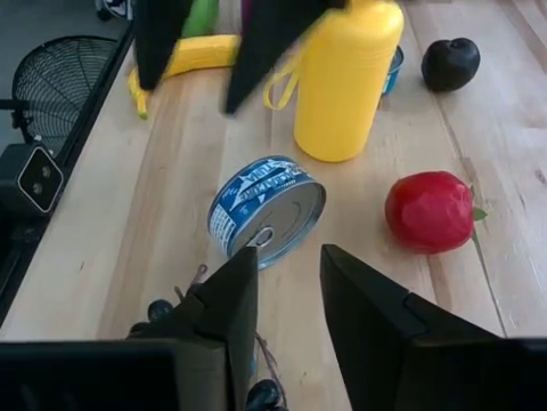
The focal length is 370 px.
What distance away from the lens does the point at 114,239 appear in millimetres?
304

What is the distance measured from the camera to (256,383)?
0.230 metres

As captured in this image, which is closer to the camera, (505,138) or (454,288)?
(454,288)

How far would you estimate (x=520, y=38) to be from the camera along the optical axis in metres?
0.502

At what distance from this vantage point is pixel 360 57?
10.52 inches

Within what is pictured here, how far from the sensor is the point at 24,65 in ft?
3.162

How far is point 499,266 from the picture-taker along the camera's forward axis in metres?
0.302

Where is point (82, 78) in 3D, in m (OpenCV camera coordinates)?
(-0.528, -0.351, 1.000)

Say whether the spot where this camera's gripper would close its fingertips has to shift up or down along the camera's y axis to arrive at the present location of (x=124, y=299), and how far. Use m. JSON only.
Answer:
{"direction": "down", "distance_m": 0.053}

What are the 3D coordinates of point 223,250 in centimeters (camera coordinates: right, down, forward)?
(-3.3, 3.0, 24.9)

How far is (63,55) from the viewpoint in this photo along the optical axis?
3.167 feet

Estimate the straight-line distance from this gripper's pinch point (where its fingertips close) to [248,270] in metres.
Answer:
0.026

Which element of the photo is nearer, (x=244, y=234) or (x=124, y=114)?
(x=244, y=234)

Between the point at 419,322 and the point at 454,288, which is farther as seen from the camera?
the point at 454,288

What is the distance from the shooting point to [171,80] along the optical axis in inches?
16.90

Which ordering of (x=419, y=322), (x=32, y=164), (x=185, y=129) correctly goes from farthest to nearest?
1. (x=185, y=129)
2. (x=32, y=164)
3. (x=419, y=322)

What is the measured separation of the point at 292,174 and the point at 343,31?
107 millimetres

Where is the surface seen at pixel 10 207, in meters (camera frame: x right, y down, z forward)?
(-0.211, 0.001, 0.289)

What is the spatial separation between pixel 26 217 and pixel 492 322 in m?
0.374

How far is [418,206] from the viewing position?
26.7 cm

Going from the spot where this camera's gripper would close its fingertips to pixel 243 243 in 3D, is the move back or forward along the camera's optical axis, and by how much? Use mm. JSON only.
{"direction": "forward", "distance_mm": 136}

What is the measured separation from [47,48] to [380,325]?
45.60 inches

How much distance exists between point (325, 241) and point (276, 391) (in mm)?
126

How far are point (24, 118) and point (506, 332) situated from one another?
1291 millimetres

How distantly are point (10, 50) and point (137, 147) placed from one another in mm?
2120

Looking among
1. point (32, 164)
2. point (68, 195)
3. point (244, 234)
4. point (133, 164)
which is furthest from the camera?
point (133, 164)

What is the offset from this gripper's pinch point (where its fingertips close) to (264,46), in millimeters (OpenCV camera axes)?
(-11, -90, 59)
